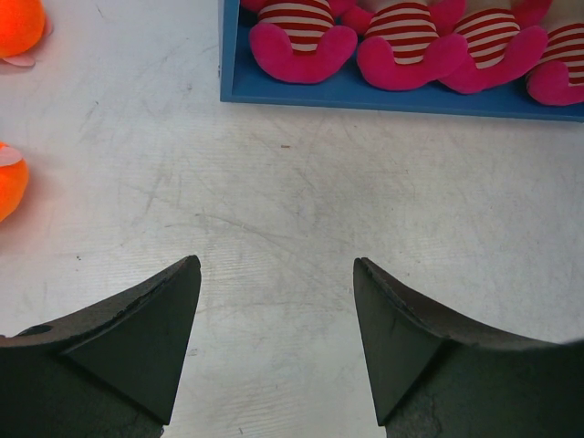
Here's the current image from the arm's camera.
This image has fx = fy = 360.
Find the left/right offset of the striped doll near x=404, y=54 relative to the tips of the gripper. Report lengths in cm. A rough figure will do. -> It comes to 12 cm to the right.
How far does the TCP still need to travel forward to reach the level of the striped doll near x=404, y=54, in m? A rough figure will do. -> Looks like 0.30 m.
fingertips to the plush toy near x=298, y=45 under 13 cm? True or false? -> False.
